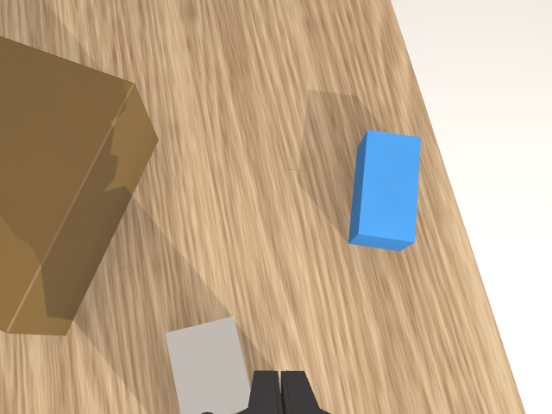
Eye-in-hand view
**Measure how far the box at (x=0, y=172) and the block at (x=209, y=368) are from each other.**
14.3 cm

**Guess how far the block at (x=209, y=368) is from the lens.**
24.5 cm

**Say the depth of the box at (x=0, y=172).**
22.0 cm

**From pixel (x=243, y=128), how far is pixel (x=212, y=65)?**
5.1 cm

**Which of pixel (x=243, y=128) or pixel (x=21, y=370) is the shorter distance from the camera?**
Pixel (x=21, y=370)

